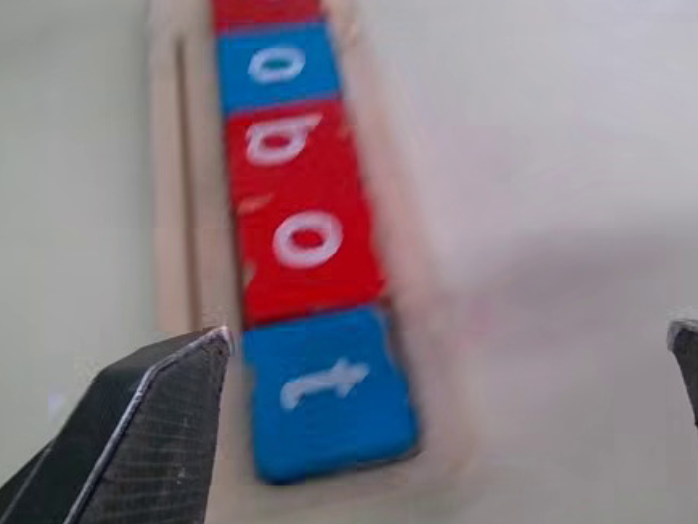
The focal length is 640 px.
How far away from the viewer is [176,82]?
0.19 metres

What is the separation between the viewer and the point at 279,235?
0.15m

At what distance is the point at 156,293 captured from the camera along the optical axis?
0.16 metres

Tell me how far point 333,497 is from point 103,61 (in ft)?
0.49

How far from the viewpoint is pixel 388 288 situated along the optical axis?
145 millimetres

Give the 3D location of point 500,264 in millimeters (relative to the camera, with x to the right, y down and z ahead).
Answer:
(37, 1, 153)

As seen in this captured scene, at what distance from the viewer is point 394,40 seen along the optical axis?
0.20m

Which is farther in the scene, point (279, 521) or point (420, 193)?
point (420, 193)

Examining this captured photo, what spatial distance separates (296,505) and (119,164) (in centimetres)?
10.7

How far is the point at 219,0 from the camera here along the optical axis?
0.20 metres

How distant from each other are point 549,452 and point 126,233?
0.12 metres

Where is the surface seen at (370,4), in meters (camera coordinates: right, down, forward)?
(0.007, -0.082, 0.208)

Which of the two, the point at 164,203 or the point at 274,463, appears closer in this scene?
the point at 274,463

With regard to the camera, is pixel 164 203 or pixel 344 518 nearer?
pixel 344 518

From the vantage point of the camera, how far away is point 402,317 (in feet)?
0.47

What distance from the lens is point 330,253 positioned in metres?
0.15

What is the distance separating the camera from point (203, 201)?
0.17m

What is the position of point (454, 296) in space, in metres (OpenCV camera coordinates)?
(0.025, 0.008, 0.149)

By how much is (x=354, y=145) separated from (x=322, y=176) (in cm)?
1.4

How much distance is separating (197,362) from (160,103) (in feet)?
0.39

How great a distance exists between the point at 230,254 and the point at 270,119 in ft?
0.13
